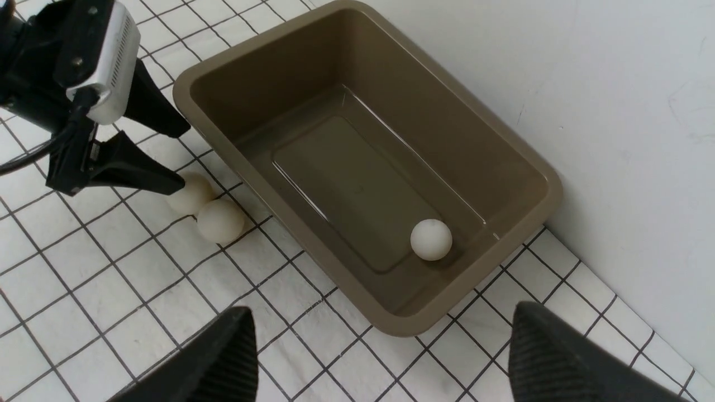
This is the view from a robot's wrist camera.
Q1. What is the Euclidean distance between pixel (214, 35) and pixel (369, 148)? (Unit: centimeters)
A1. It comes to 23.0cm.

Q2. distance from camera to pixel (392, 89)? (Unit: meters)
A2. Roughly 0.541m from the viewpoint.

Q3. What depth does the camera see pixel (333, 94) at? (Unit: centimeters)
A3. Somewhere near 58.4cm.

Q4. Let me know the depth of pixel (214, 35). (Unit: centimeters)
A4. I'd estimate 59.4cm.

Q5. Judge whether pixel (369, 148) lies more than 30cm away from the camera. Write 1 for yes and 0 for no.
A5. 1

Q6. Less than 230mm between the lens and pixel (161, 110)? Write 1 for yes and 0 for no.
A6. 0

